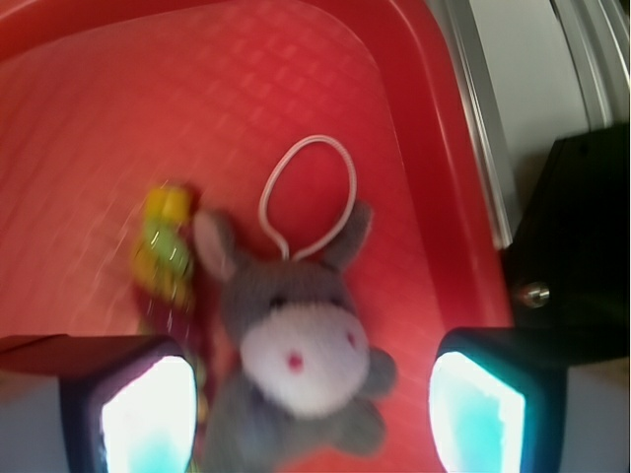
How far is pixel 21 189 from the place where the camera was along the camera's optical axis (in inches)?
3.85

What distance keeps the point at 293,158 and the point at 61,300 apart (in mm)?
90

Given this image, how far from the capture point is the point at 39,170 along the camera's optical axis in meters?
0.099

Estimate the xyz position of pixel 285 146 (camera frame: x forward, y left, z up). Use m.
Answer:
(0.112, 0.005, 0.033)

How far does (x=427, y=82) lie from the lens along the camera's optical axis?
105 millimetres

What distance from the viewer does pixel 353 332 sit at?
0.085 m

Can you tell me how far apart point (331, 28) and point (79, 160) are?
0.319 feet

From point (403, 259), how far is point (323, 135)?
0.054 meters

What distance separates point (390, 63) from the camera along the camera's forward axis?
0.366ft

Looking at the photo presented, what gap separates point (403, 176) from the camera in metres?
0.121

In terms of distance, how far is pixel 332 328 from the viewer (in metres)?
0.080

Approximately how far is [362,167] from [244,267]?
0.057m

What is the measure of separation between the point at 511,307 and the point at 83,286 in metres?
0.147

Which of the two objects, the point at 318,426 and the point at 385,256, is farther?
the point at 385,256

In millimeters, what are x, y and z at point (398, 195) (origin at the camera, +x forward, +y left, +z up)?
(121, -37, 17)

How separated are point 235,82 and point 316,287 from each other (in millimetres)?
74

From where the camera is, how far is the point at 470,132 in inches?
4.32

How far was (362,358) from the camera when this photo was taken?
83 millimetres

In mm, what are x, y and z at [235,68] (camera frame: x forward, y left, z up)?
(108, 22, 58)

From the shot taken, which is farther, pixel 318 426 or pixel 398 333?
pixel 398 333
